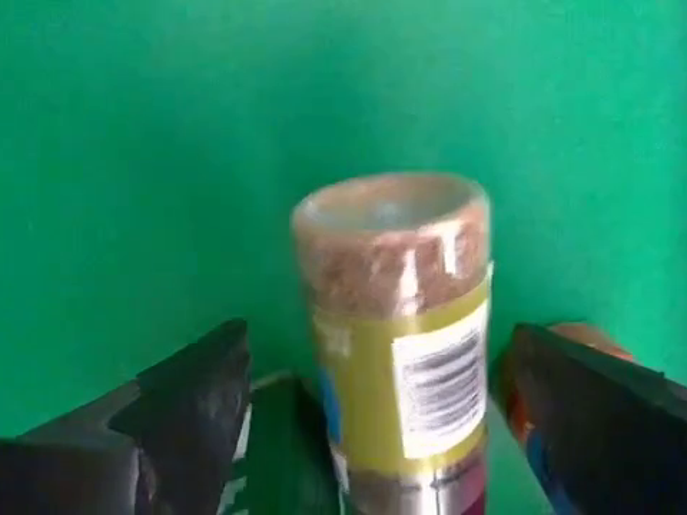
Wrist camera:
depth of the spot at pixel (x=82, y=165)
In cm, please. roughly 12.5 centimetres
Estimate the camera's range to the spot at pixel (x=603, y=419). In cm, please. roughly 7.5 centimetres
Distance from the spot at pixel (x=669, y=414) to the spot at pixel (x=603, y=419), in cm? roughly 1.3 centimetres
